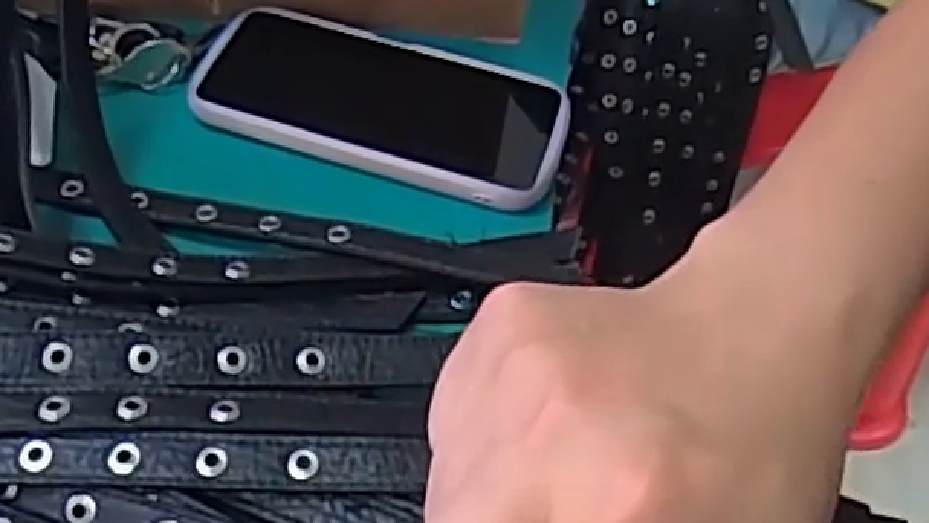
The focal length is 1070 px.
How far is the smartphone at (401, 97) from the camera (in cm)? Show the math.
Opposite edges: (203, 59), (561, 159)
True size parallel to the image plane ~ 17.7 cm
Size in the image = sqrt((561 - 203)**2 + (159 - 59)**2) = 372 px
Depth = focal length * true size / size in the image = 1070 * 17.7 / 372 = 50.9 cm
